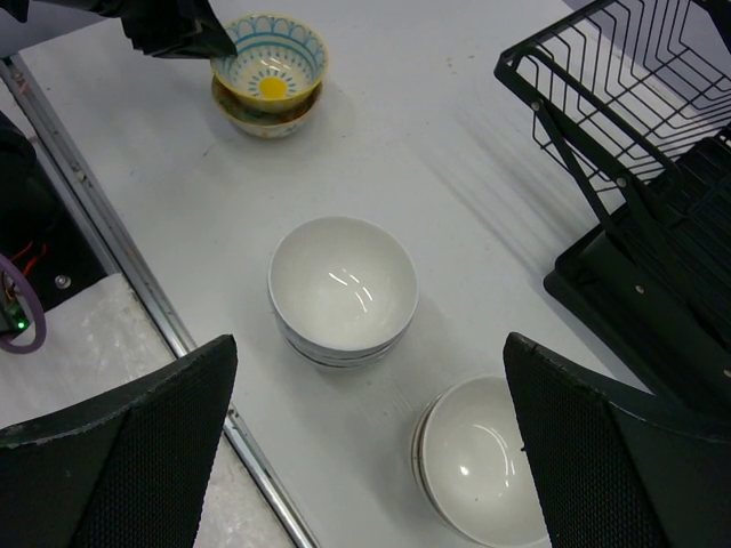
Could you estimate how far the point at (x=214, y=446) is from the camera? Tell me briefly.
Around 0.129 m.
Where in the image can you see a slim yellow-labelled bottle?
I can't find the slim yellow-labelled bottle in this picture.
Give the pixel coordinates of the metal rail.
(x=173, y=325)
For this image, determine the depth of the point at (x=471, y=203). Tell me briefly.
I'd say 0.519 m.
